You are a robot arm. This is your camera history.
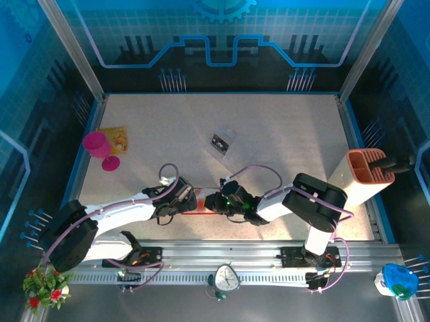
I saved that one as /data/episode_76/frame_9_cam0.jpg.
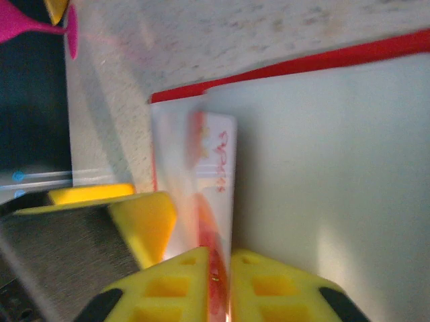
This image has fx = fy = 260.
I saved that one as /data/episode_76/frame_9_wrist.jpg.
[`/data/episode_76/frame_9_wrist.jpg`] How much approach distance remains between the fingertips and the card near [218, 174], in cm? 2.7 centimeters.
